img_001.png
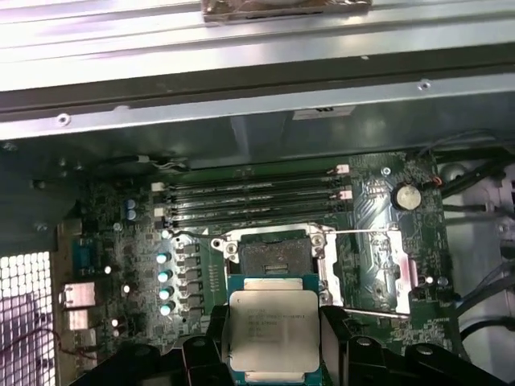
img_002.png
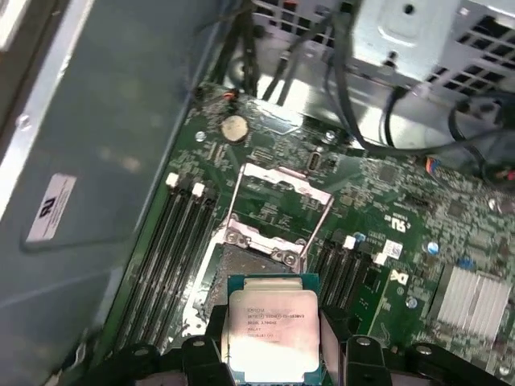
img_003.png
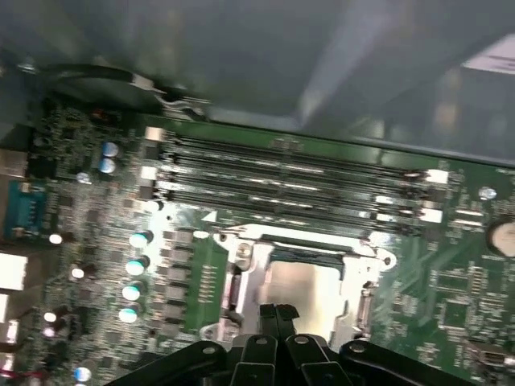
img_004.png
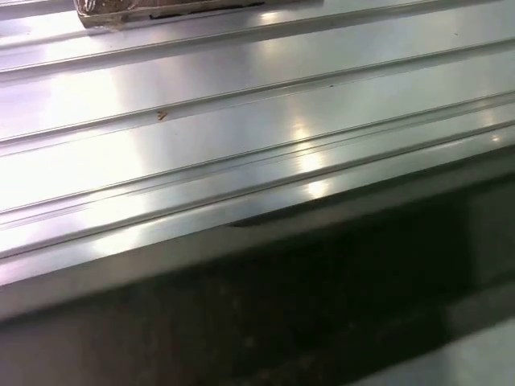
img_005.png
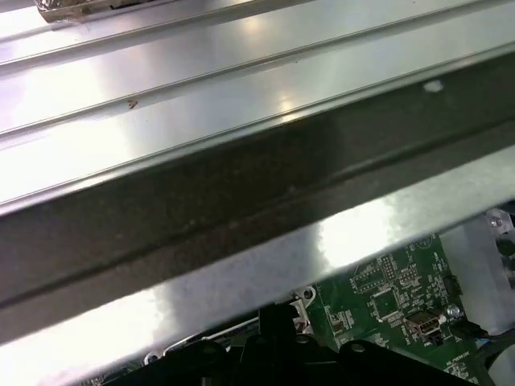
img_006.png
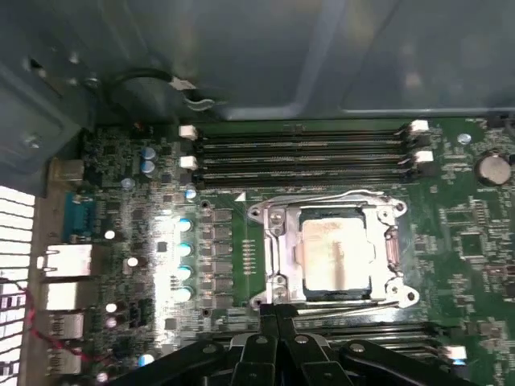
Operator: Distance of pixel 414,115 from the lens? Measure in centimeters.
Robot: 21.8
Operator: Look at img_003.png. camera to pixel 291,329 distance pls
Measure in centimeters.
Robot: 12.5
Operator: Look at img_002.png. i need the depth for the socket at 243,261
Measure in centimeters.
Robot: 23.8
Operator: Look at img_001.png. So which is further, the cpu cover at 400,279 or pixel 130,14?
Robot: pixel 130,14
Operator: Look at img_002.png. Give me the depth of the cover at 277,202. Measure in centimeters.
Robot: 24.5
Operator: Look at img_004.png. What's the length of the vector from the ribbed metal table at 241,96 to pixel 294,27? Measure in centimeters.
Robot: 6.2
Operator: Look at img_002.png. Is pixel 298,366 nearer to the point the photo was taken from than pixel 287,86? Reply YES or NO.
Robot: YES
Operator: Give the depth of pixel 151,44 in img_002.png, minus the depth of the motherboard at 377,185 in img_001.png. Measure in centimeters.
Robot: -10.3
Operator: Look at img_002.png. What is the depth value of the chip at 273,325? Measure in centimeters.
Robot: 15.2
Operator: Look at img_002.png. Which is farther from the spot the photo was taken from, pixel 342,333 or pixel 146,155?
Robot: pixel 146,155
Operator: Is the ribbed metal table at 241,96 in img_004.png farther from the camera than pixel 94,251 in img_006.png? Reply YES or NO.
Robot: YES
